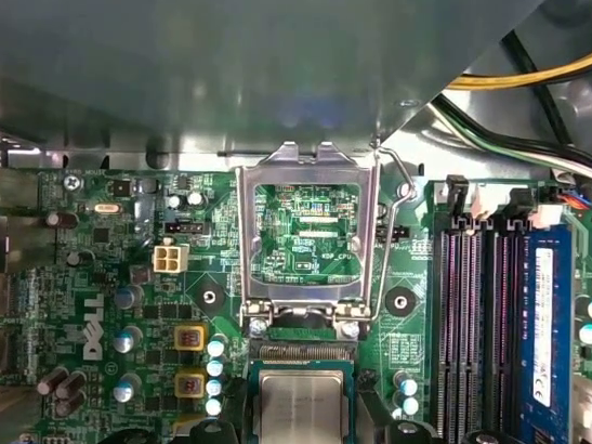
What's the as-the-crow-flies distance from the spot at 562,371 to the socket near 301,351?
Answer:
Around 8.6 cm
Nearer to camera: the spot at 430,98, or the spot at 265,30?
Answer:
The spot at 265,30
Judging from the image, how far is the spot at 265,30 from the cpu near 301,413?
Answer:
Around 12.7 cm
Work out how far the socket near 301,351 is from the camera's viewpoint.
Answer:
Around 16.0 cm
Range to the spot at 142,142?
Answer:
Around 15.4 cm
